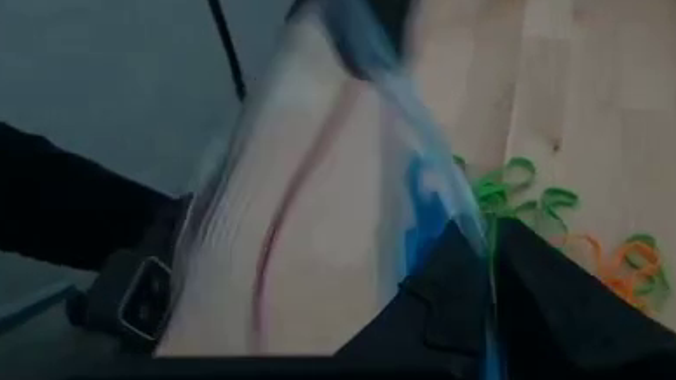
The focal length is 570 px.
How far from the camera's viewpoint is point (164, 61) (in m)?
1.54

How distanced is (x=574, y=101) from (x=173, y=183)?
3.426 feet

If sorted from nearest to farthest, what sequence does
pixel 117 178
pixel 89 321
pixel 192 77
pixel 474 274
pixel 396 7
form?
pixel 474 274 < pixel 396 7 < pixel 89 321 < pixel 117 178 < pixel 192 77

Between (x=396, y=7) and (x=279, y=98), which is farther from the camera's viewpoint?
(x=279, y=98)

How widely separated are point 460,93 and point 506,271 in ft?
1.29

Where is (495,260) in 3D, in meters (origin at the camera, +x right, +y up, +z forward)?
(0.026, -0.012, 0.091)

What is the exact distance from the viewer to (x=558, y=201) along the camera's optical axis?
15.50 inches

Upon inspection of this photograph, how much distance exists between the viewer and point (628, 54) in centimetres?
45.3

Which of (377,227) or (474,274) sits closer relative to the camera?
(474,274)

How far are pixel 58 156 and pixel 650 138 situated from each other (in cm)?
72.1

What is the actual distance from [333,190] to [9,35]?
159.1 cm

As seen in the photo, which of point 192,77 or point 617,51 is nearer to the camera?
point 617,51

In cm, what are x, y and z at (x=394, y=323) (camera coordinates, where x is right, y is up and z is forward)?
(0.7, -1.5, 6.6)

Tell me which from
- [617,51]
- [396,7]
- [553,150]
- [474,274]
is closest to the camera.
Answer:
[474,274]

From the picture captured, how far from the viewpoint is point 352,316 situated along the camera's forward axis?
15.02 inches

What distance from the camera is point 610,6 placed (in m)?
0.48

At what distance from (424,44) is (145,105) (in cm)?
111.0

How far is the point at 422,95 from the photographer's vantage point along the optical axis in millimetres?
468

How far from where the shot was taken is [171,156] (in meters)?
1.37

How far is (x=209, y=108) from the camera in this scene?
142.4 cm

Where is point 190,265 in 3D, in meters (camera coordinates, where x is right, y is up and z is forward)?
(-0.100, -0.052, 0.421)

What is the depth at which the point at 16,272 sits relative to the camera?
4.094ft

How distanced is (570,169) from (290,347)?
23.5 cm
